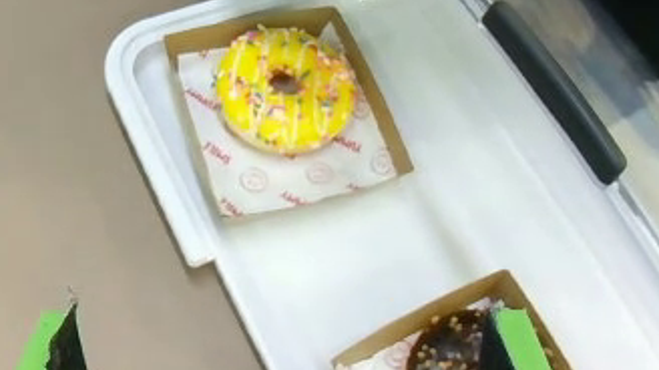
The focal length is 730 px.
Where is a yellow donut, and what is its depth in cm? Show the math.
Location: (286, 87)
Endpoints: (226, 55), (342, 128)
Size in pixels = √((342 - 226)² + (128 - 55)²) = 137 px
Physical size ≈ 9.1 cm
Depth = focal length × physical size / size in pixels = 730 × 9.1 / 137 = 48.5 cm
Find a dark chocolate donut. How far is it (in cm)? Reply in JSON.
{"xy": [447, 350], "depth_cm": 38.6}
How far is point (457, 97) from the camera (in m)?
0.52
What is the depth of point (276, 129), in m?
0.46
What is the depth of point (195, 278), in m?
0.43
